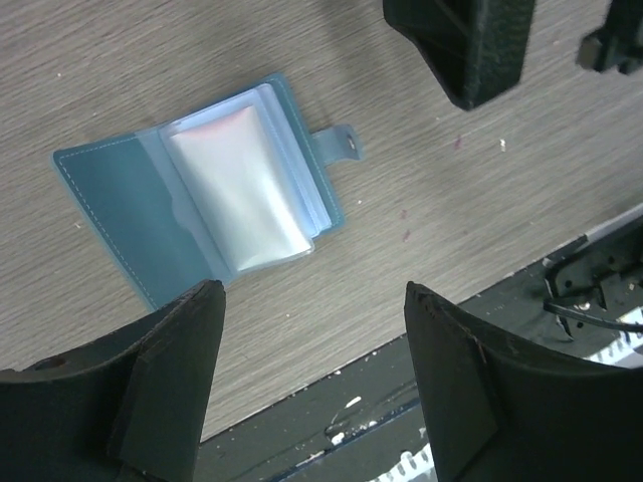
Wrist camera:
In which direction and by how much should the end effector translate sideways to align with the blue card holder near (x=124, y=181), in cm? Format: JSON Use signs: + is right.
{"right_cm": -11.0}
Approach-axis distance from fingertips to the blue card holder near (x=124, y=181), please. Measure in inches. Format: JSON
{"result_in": 3.6}
